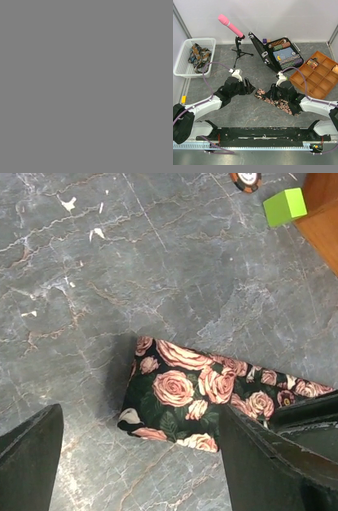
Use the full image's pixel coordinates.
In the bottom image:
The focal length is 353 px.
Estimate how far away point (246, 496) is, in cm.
10.8
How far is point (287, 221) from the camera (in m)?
0.317
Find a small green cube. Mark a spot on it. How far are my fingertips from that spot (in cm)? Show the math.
Where the fingertips would meet: pixel (140, 414), depth ≈ 14.9 cm
Small green cube: pixel (284, 206), depth ≈ 31.0 cm
Forward = object depth − fingertip depth = 31.0 − 14.9 = 16.1 cm
Right of the fingertips ≈ 12.6 cm
Down from the fingertips ≈ -16.3 cm
Distance = √(forward² + right² + down²) = √(16.1² + 12.6² + (-16.3)²) = 26.1 cm
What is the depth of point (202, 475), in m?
0.273
